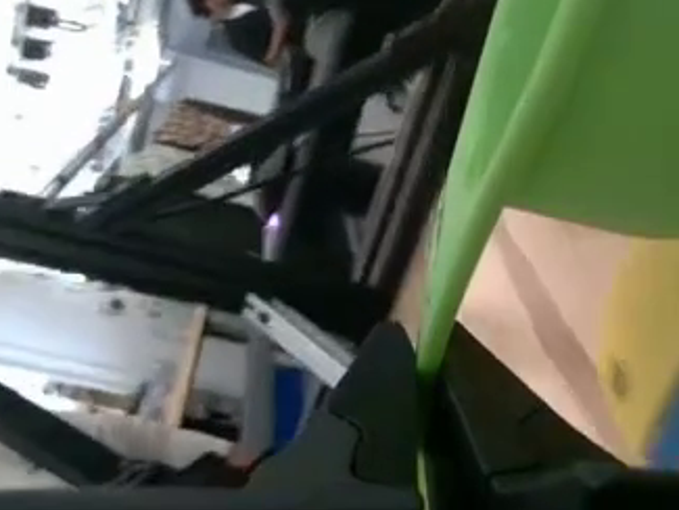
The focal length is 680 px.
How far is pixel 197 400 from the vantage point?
309.0 centimetres

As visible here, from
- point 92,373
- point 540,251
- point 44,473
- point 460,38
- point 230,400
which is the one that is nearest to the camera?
point 540,251

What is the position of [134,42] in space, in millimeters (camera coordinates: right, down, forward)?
(-1147, -1187, 3770)

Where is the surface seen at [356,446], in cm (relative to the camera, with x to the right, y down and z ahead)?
(0.2, 1.9, 6.7)

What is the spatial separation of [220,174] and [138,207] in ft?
0.207

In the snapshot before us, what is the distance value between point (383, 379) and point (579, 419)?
7.68 inches

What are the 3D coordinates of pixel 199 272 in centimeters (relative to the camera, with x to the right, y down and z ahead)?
(-10.3, 1.3, 49.8)

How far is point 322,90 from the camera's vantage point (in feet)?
1.456

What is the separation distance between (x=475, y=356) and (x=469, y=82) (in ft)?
1.270

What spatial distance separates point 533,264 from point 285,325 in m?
0.222

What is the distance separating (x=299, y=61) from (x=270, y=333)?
56.5 centimetres

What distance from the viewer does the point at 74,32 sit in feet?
12.075

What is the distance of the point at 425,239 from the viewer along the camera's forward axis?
48.3 centimetres

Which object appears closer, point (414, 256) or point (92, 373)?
point (414, 256)

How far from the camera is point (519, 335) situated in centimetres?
31.7

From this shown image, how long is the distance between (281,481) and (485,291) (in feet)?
1.042

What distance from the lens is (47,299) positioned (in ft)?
12.854

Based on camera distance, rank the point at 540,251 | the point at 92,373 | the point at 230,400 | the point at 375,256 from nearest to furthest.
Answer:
the point at 540,251 < the point at 375,256 < the point at 230,400 < the point at 92,373

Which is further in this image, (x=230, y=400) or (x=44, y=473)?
(x=230, y=400)

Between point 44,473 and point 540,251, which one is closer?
point 540,251

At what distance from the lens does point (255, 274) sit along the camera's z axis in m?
0.508

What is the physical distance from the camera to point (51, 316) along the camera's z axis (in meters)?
3.889

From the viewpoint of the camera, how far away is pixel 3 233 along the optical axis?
470mm
